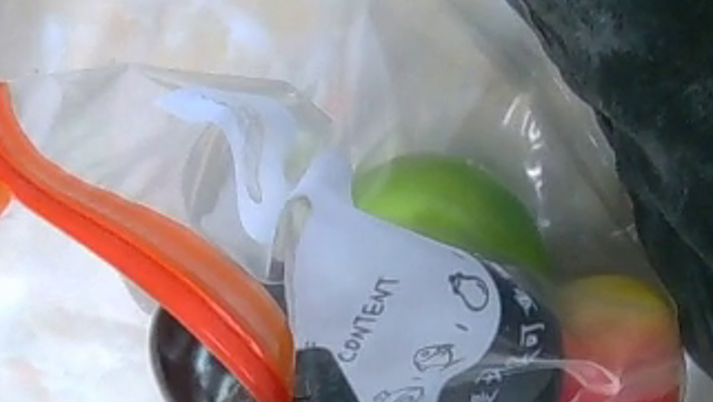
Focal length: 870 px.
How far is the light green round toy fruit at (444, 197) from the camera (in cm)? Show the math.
Physical size ≈ 6.3 cm
Edge pixels: (369, 170), (538, 232)
Size in pixels = √((538 - 369)² + (232 - 170)²) = 180 px
Distance from the camera = focal length · physical size / size in pixels = 870 · 6.3 / 180 = 30.4 cm
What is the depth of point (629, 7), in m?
0.199
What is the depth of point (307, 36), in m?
0.351
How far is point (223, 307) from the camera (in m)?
0.115
